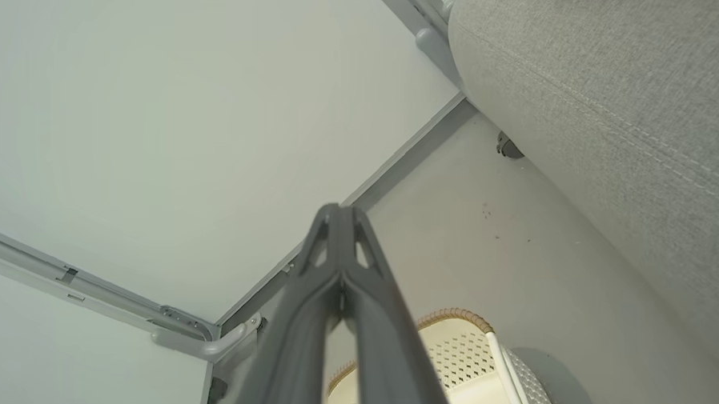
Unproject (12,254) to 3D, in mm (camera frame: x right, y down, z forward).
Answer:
(-817, 127, 853)

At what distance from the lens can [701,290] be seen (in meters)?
0.225

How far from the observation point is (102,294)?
36.84 inches

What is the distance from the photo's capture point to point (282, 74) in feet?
2.482

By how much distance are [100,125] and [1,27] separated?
0.231 metres

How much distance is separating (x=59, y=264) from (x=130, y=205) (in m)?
0.272

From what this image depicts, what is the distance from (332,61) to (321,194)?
315mm

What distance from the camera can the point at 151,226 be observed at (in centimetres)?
91.1

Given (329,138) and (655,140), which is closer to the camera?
(655,140)

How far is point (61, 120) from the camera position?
731 mm

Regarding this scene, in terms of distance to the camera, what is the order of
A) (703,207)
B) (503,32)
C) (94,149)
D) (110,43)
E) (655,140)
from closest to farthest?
(703,207) < (655,140) < (503,32) < (110,43) < (94,149)

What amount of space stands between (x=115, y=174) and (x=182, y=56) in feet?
1.038

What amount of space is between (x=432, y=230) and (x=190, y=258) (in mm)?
614

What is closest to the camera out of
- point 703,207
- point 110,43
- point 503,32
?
point 703,207

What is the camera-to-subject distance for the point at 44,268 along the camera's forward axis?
896 millimetres

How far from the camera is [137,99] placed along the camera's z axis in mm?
737

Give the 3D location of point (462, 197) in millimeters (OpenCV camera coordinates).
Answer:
(198, -10, 785)

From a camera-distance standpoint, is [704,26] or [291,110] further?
[291,110]

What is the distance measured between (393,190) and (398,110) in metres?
0.210

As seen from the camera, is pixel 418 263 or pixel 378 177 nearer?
pixel 418 263

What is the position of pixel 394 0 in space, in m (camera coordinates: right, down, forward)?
(0.064, -0.370, 0.712)

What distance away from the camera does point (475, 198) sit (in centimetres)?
75.4

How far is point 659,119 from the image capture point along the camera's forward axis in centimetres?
22.1
